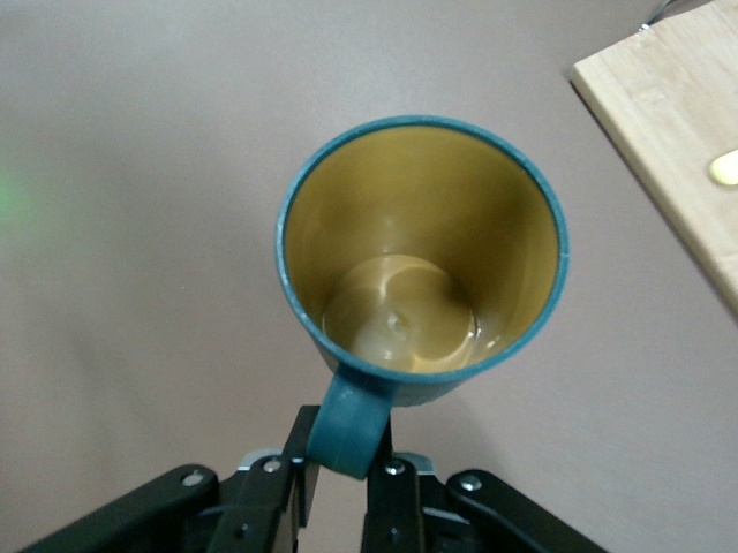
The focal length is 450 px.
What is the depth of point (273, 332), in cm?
35.5
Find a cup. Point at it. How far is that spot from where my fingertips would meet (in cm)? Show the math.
Where the fingertips would meet: pixel (344, 450), depth ≈ 16.4 cm
Cup: pixel (420, 248), depth ≈ 17.7 cm
Ahead = object depth - fingertip depth = 17.7 - 16.4 = 1.3 cm
Right of the fingertips ≈ 2.9 cm
Down from the fingertips ≈ -7.5 cm
Total distance = √(ahead² + right² + down²) = √(1.3² + 2.9² + (-7.5)²) = 8.1 cm
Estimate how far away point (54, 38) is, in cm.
46.9
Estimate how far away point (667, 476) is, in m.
0.29
